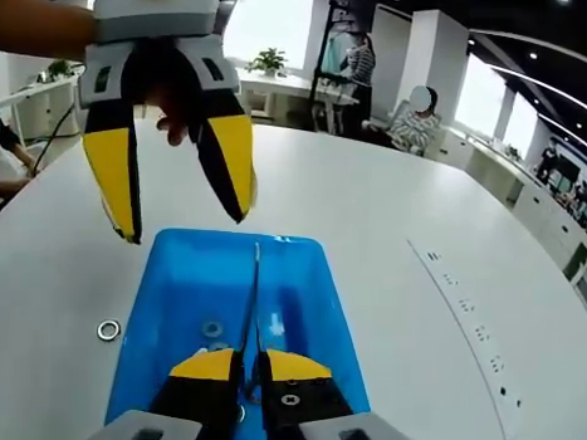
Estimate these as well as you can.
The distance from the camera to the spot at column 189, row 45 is 5.0 in.
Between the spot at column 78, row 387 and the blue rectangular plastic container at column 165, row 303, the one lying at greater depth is the blue rectangular plastic container at column 165, row 303.
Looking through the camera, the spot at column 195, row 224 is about 10.7 in away.
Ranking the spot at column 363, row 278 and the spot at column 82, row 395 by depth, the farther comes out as the spot at column 363, row 278.
